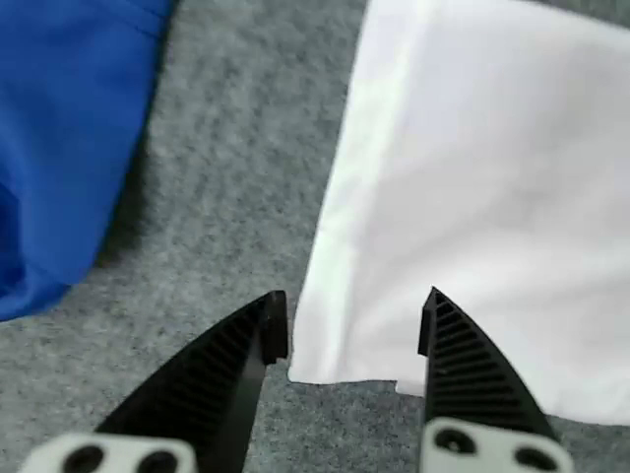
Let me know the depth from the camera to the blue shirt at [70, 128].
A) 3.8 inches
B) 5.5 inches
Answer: B
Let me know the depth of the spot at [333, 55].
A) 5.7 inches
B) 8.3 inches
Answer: A
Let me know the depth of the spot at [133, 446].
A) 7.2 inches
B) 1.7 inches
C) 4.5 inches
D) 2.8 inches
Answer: D
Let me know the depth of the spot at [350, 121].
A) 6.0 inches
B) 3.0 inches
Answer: A
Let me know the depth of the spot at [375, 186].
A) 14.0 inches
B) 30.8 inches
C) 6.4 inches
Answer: C
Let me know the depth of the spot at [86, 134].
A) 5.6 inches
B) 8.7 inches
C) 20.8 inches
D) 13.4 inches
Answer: A
